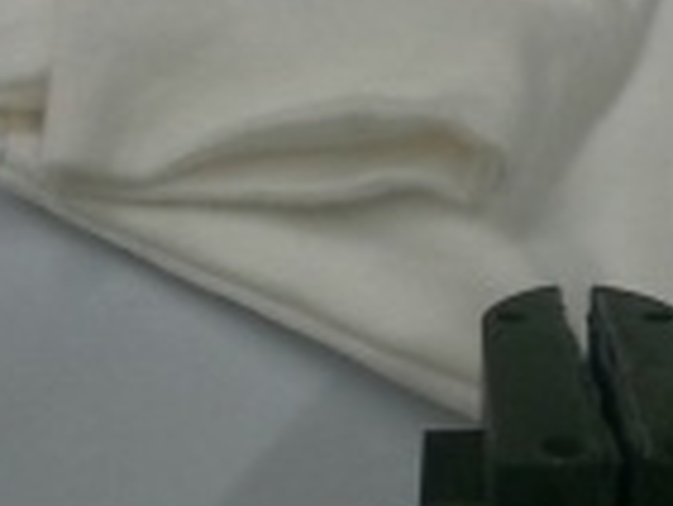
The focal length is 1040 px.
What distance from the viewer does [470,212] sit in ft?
0.38

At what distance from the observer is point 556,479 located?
75 mm

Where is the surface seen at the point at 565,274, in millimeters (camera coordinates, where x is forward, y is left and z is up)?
(113, -26, -2)

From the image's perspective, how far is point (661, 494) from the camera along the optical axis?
74 mm

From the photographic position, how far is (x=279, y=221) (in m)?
0.12

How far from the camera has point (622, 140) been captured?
125 millimetres

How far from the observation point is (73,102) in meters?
0.13

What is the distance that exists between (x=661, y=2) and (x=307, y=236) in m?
0.07

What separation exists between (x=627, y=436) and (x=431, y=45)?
5.6 centimetres

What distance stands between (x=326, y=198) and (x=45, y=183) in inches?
1.59

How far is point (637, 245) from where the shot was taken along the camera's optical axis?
11.4 cm

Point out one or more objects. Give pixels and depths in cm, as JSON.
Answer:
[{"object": "folded sleeve", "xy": [293, 40], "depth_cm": 12.0}]

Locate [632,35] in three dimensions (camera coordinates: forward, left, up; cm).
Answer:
(13.5, -4.0, 2.9)

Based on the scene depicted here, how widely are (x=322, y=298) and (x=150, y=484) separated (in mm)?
30

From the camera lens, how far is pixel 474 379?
0.10 meters
